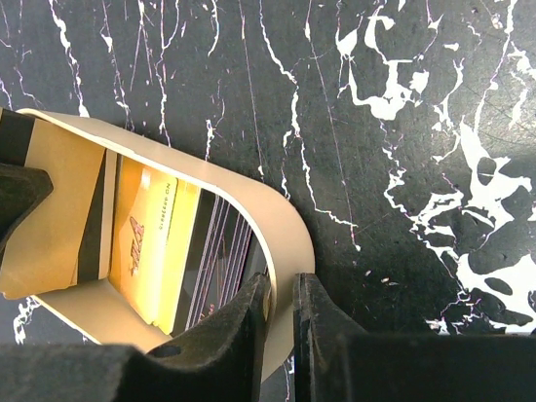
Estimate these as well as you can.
How far apart are the fingertips and the gold credit card located at x=147, y=190? No need to be exact.

The fingertips are 10 centimetres from the gold credit card located at x=147, y=190.

